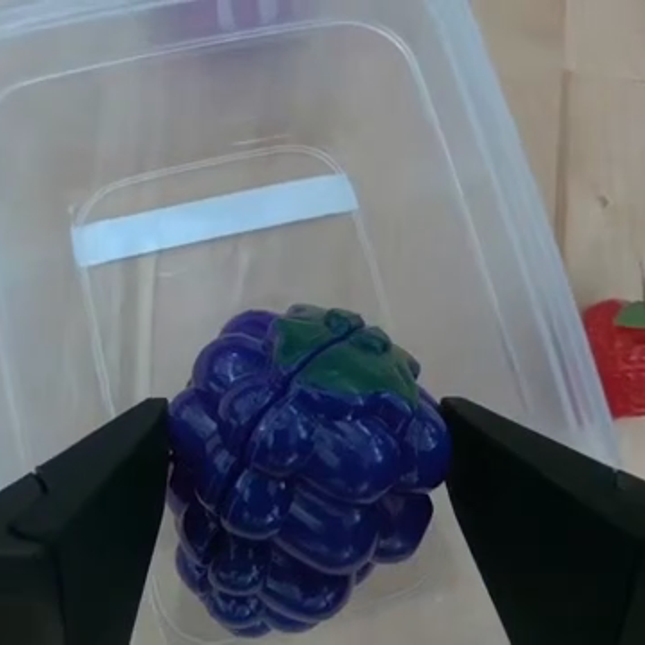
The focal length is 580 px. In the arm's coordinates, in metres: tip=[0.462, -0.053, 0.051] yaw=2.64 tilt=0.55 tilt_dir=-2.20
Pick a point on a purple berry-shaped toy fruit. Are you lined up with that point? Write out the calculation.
Purple berry-shaped toy fruit: pixel (310, 439)
Spot straight below the gripper: (310, 428)
Error right in the image: about -0.004 m
Error up in the image: about -0.002 m
Image right, in the arm's axes = (cos(yaw), sin(yaw)) = (cos(2.64), sin(2.64)) = (-0.877, 0.481)
Image up, in the arm's axes = (-sin(yaw), cos(yaw)) = (-0.481, -0.877)
Move = error right * image right + error up * image up = -0.004 * (-0.877, 0.481) + (-0.002) * (-0.481, -0.877) = (0.004, 0.000) m
Goal = tip + move = (0.462, -0.053) + (0.004, 0.000) = (0.466, -0.053) m
Distance to move = sqrt(0.004^2 + 0.000^2) = 0.004 m
Lined up (within 0.02 m)? 0.004 < 0.02, so yes
